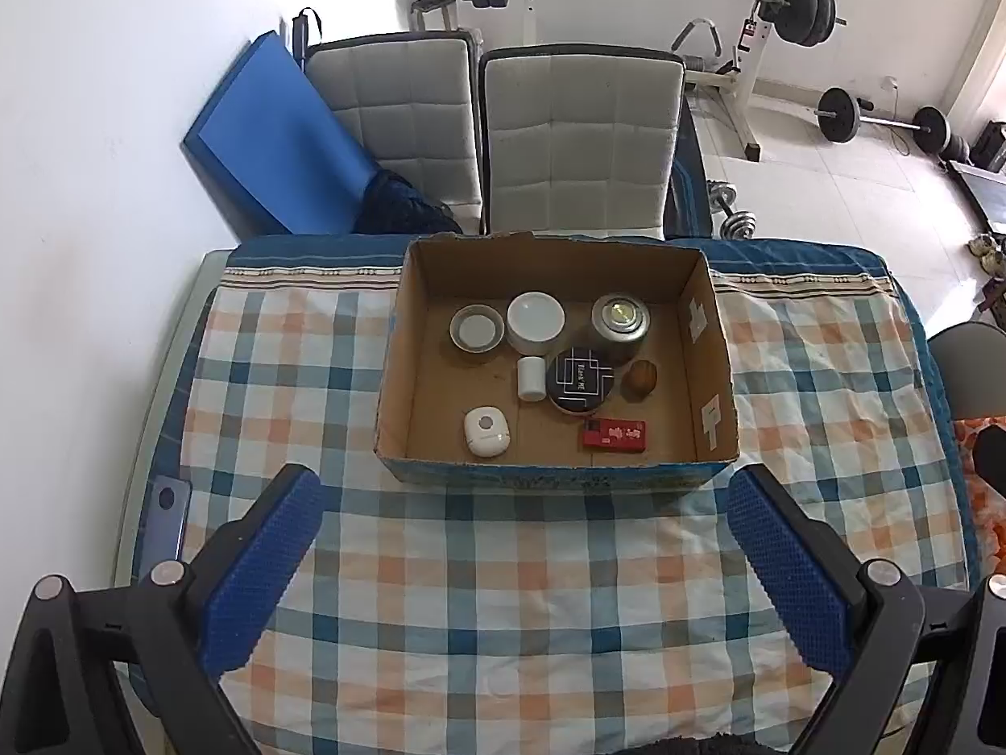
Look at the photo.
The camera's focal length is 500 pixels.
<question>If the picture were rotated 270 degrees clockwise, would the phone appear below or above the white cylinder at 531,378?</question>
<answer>below</answer>
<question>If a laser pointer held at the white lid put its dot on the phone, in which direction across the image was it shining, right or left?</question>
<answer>left</answer>
